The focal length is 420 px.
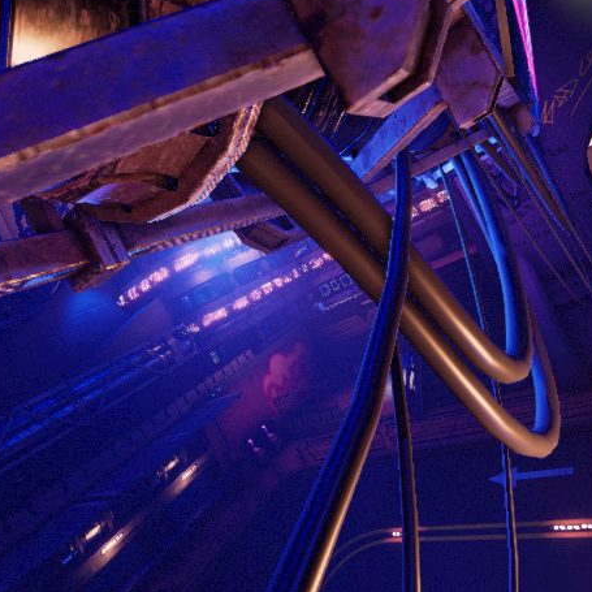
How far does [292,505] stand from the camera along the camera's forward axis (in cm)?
2209

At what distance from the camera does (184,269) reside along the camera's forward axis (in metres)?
31.8

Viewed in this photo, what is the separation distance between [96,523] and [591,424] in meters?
21.9

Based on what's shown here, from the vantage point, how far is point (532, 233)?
18.6m

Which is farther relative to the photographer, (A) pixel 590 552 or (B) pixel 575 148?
(B) pixel 575 148

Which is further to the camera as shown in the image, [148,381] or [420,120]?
[148,381]

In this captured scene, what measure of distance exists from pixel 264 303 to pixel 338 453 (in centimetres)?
3436

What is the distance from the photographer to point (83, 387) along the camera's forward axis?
2169cm

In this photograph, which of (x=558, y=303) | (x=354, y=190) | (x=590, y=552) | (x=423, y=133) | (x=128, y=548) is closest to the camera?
(x=354, y=190)

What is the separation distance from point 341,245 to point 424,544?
16.2 meters

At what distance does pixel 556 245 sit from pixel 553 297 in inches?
91.1

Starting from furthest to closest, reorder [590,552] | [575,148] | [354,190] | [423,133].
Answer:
[575,148], [590,552], [423,133], [354,190]

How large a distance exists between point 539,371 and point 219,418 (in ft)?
82.2

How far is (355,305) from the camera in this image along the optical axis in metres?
34.3

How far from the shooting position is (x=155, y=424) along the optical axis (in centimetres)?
2438

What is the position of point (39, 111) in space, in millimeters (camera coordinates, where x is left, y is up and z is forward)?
(376, 272, 591)

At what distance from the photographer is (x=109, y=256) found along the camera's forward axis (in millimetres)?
2129

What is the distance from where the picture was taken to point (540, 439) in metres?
3.40

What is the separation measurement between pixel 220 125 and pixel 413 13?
1074mm

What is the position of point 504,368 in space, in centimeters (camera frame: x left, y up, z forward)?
(-137, -47, 278)

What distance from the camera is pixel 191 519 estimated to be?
2431 cm

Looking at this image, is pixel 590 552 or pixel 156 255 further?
pixel 156 255

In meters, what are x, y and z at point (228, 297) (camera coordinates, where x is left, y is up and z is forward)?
(5.24, 0.03, 32.33)
